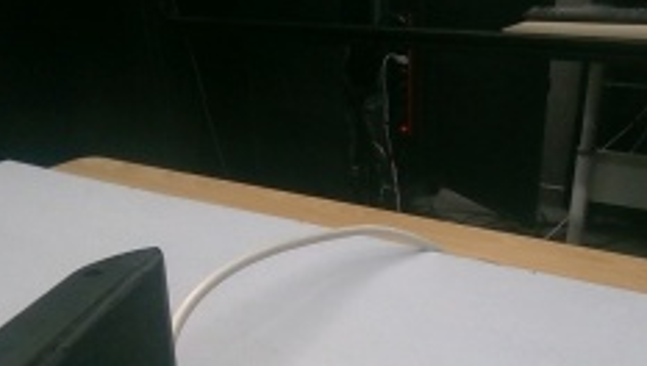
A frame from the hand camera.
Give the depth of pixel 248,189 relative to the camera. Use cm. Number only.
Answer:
67
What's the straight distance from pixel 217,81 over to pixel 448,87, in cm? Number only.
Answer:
92
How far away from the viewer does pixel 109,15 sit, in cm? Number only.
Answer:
141
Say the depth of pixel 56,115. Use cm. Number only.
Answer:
131
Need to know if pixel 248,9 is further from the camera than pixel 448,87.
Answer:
No
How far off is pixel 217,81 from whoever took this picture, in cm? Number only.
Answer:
176
